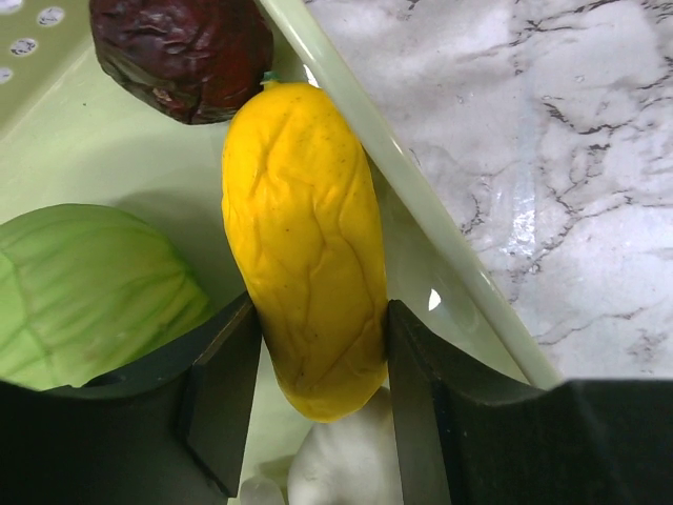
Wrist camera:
please estimate depth for the wrinkled yellow fruit near x=299, y=200
I need it in centimetres. Roughly is fine.
=> 11
please estimate depth for the dark purple fruit near x=184, y=53
I need it in centimetres. Roughly is fine.
=> 11
please estimate depth for the green cabbage near x=84, y=288
I need it in centimetres. Roughly is fine.
=> 11
How much is the width of the wrinkled yellow fruit near x=299, y=200? I need it in centimetres. Roughly is fine.
=> 4
